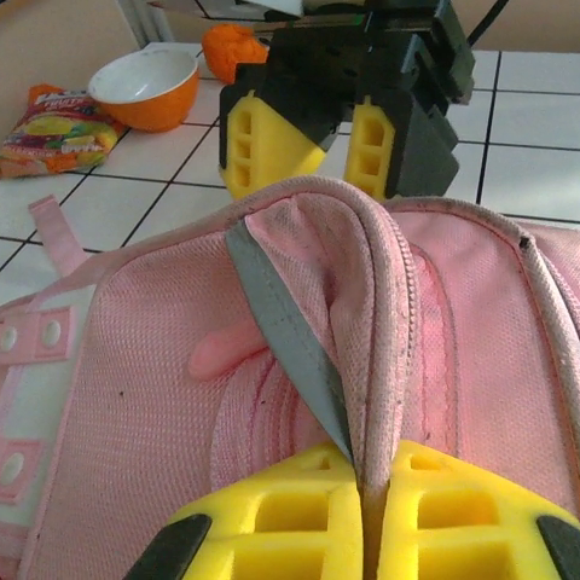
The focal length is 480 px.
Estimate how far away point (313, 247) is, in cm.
11.2
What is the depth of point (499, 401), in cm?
9.8
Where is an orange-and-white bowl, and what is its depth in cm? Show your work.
Location: (134, 90)
Edge pixels: (88, 90), (196, 90)
Apparent span = 196 - 88 = 108 px
Real span ≈ 11.1 cm
Depth = focal length × real span / apparent span = 480 × 11.1 / 108 = 49.3 cm
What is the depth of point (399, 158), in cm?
17.7
